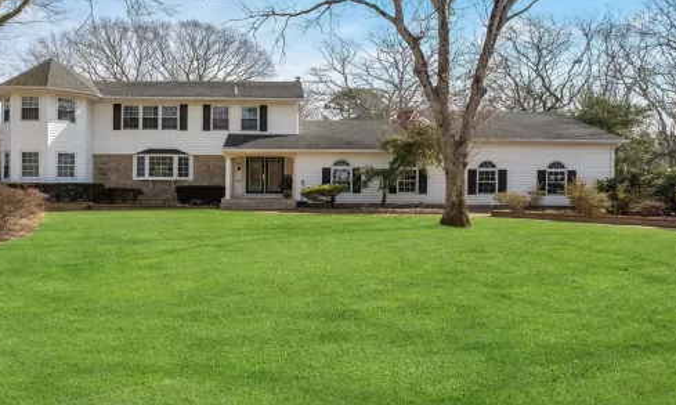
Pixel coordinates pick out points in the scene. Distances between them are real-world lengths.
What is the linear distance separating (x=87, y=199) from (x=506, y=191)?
59.9 feet

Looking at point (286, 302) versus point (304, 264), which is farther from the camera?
point (304, 264)

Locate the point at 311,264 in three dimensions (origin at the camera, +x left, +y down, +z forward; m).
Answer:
(0.42, 0.94, 9.11)

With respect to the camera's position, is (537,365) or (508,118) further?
(508,118)

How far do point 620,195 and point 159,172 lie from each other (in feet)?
62.9

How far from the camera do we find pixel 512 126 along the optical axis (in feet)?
91.8

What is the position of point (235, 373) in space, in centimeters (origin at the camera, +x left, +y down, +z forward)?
(78, 130, 452)

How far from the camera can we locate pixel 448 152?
1632cm

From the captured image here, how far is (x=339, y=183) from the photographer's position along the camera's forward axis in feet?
84.9

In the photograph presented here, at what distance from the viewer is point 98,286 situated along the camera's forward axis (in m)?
7.40

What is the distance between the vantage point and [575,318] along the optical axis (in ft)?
21.0

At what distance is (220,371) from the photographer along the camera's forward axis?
4.57 m

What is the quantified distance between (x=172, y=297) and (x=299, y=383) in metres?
3.02

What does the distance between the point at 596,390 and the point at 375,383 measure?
1.55 metres

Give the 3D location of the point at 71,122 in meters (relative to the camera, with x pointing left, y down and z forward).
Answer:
(12.08, -3.63, 25.83)

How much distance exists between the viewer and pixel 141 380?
4301 mm

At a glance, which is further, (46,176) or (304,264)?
(46,176)

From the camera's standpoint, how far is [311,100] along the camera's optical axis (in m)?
45.9

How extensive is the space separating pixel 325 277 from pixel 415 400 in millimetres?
4104

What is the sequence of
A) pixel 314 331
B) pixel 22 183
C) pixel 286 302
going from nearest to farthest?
pixel 314 331 → pixel 286 302 → pixel 22 183

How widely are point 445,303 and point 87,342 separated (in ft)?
12.5

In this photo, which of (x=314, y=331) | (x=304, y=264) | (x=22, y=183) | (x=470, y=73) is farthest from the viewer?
(x=470, y=73)

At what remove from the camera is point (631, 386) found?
15.1ft
